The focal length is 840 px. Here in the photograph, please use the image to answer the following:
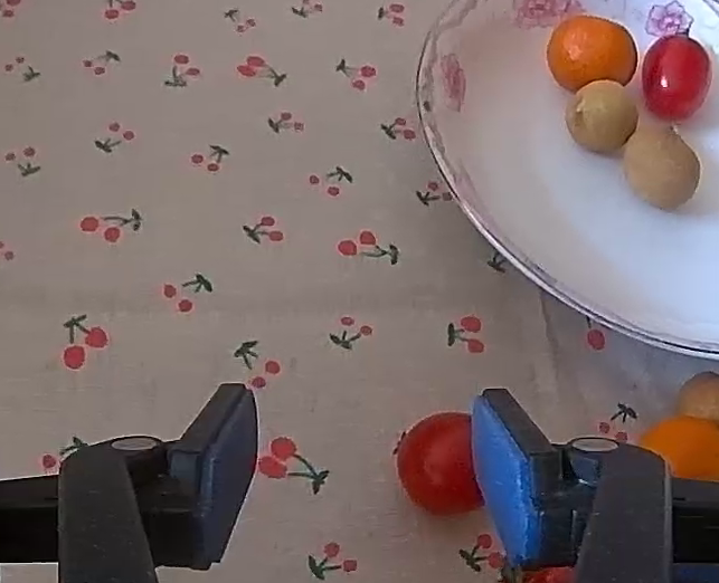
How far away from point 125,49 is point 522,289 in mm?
170

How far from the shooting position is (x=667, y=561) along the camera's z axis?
76 mm

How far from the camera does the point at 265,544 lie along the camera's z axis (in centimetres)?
21.0

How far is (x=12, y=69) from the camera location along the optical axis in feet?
0.922

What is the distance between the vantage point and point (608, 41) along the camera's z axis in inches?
11.31

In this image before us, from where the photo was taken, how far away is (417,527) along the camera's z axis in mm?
219

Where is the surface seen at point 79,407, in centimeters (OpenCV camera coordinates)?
(-7.6, 3.2, 21.9)

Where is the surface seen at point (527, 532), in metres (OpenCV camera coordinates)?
(0.022, 0.032, 0.105)

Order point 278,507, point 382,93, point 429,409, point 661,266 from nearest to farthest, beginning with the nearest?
point 278,507 < point 429,409 < point 661,266 < point 382,93

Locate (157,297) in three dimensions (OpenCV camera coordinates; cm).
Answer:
(-5.9, 0.2, 24.2)

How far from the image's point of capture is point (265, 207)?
0.267 m

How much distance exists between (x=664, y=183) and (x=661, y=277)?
0.032m

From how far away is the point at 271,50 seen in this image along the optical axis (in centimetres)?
30.9

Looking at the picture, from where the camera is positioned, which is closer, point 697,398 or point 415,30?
point 697,398

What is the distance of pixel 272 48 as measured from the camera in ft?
1.020

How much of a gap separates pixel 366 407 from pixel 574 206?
105 mm

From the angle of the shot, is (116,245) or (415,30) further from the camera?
(415,30)

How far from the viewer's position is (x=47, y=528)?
0.093 meters

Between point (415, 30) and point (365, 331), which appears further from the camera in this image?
point (415, 30)

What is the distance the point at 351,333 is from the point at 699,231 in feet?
0.434

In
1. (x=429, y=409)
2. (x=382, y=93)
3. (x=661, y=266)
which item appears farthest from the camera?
(x=382, y=93)

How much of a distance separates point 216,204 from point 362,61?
0.301 ft

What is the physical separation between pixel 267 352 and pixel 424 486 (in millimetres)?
61
